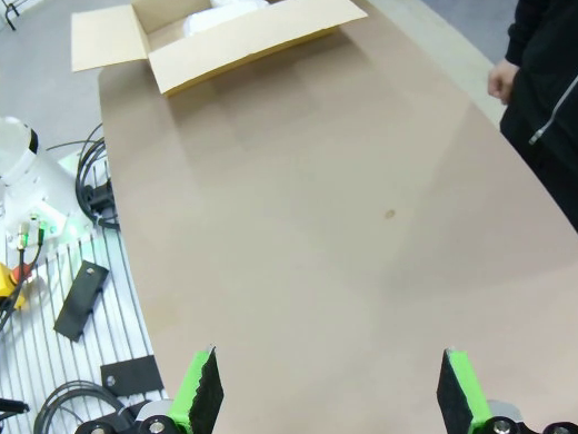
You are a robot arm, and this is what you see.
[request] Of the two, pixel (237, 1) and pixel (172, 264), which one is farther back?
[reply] Pixel (237, 1).
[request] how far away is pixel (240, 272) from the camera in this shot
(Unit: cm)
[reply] Roughly 51.4 cm.
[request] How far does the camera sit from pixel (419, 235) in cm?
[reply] Roughly 50.7 cm.
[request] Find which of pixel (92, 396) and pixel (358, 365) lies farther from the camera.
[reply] Pixel (92, 396).
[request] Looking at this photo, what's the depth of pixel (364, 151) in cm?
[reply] Roughly 58.2 cm.
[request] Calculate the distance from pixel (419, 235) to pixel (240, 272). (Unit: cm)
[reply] Roughly 23.9 cm.
